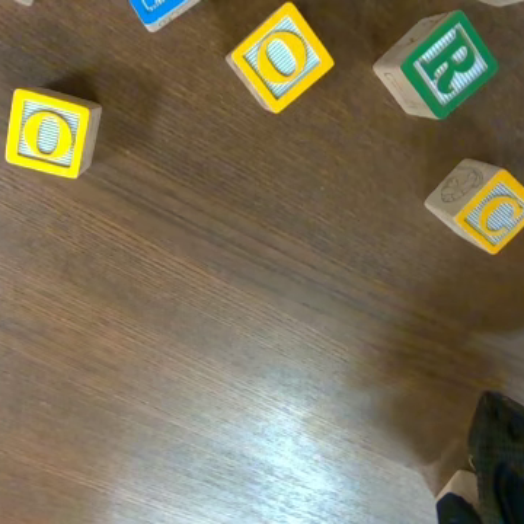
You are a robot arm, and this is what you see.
Suppose you drive the end effector forward by 8 centimetres. Would you still come up short of the cube near <54, 118>? Reply YES or NO. YES
Determine the lateral and vertical displacement of the end effector required to align it with the block near <281, 60> in the gripper's frame. 2.9 centimetres right / 6.2 centimetres up
pointing at the cube near <54, 118>: required horizontal and vertical move 6.1 centimetres left / 4.1 centimetres up
